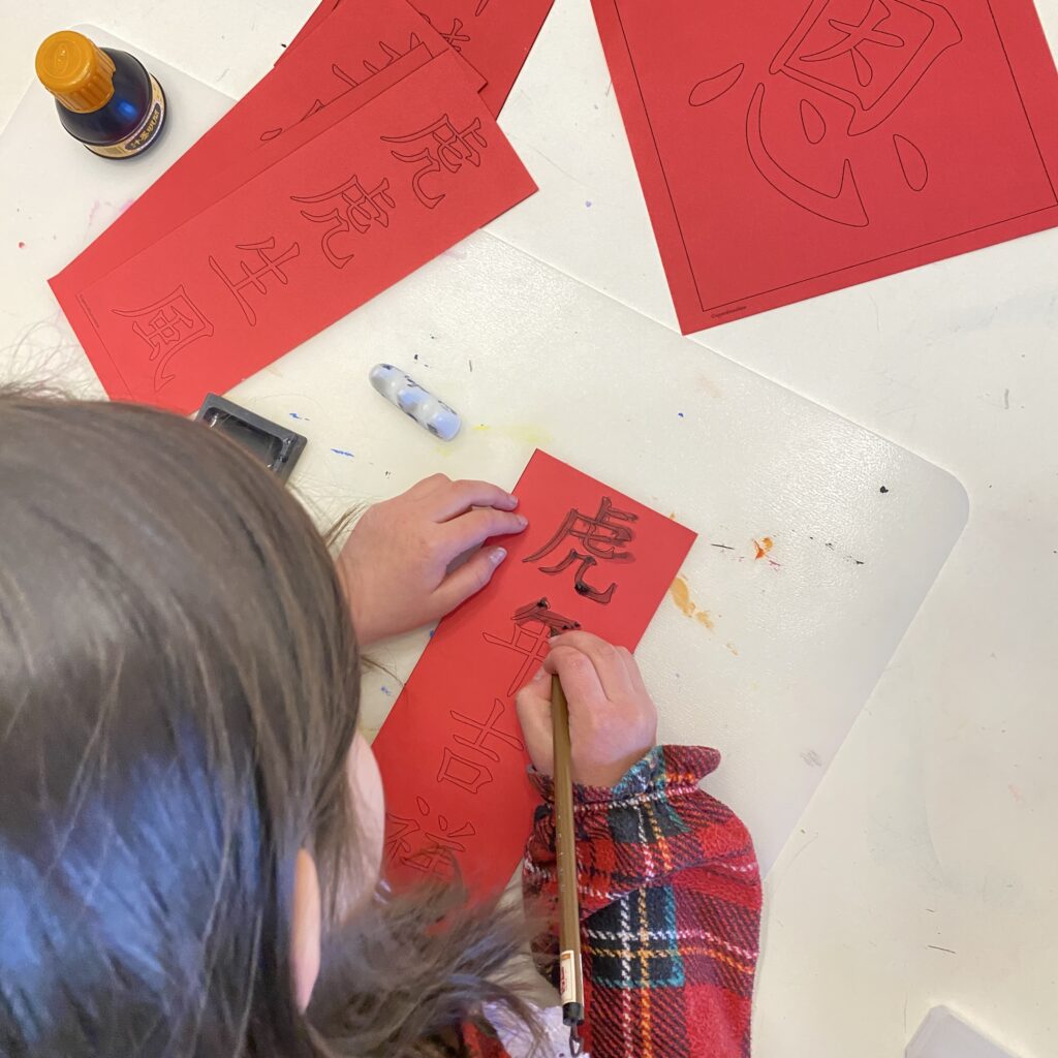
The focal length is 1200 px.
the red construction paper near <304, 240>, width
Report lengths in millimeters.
~88 millimeters
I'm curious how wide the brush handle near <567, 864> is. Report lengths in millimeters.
~7 millimeters
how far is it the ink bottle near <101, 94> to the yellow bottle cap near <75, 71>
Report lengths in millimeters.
~19 millimeters
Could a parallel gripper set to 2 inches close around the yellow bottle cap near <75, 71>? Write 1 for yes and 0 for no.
1
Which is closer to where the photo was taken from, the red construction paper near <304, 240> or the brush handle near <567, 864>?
the brush handle
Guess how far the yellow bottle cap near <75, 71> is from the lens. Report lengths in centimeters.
~60.0 centimeters
